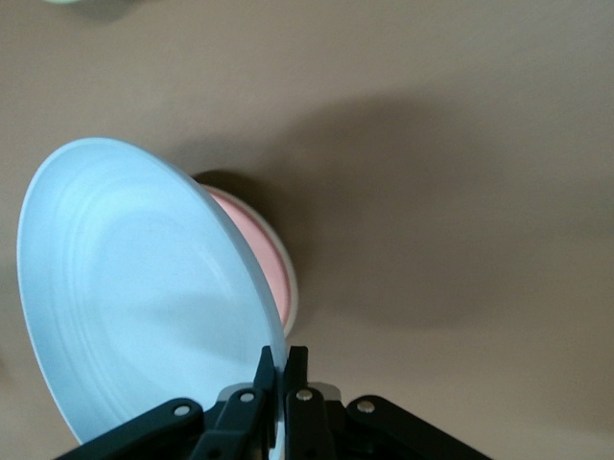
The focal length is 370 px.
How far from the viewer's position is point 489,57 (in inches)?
9.74

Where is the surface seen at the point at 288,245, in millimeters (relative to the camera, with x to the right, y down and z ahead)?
(-20, 13, 348)

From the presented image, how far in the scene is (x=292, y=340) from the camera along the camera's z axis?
0.392 metres

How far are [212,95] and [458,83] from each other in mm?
196

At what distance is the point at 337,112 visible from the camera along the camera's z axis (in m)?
0.291

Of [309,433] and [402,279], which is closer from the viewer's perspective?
[309,433]

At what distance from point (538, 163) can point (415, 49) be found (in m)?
0.119

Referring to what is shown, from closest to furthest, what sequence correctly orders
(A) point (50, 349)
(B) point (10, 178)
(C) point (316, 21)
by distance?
(A) point (50, 349), (C) point (316, 21), (B) point (10, 178)

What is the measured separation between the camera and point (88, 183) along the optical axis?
0.638ft

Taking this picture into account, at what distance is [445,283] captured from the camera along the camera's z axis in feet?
1.050

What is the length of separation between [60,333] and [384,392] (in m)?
0.294

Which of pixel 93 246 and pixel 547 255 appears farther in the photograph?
pixel 547 255

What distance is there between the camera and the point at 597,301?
0.941ft

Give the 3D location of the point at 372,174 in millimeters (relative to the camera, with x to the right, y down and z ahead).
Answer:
(51, -46, 301)

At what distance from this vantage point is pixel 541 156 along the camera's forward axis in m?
0.261

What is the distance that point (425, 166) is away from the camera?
0.287m

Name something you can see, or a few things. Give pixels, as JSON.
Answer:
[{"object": "pink plate", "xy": [264, 254]}]
